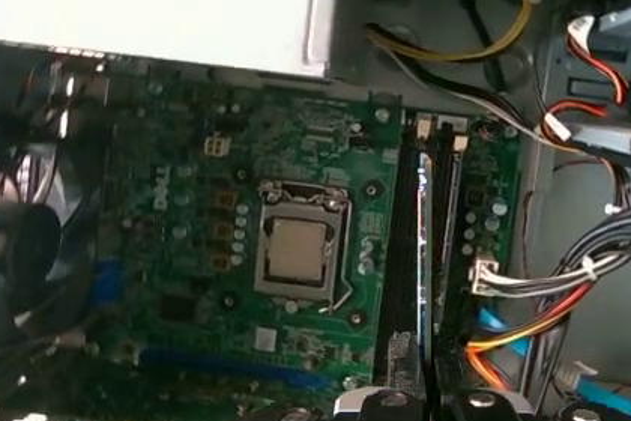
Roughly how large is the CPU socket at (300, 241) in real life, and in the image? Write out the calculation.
Physical size ≈ 6.5 cm
Opposite edges: (294, 299), (307, 185)
Size in the image = √((307 − 294)² + (299 − 185)²) = 115 px
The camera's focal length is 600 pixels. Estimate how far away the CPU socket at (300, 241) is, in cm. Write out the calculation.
Depth = focal length × physical size / size in the image = 600 × 6.5 / 115 = 33.9 cm
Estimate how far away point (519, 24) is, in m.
0.29
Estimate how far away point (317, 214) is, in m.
0.34
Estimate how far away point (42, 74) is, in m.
0.28
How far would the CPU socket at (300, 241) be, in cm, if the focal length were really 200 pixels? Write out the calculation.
Depth = focal length × physical size / size in the image = 200 × 6.5 / 115 = 11.3 cm
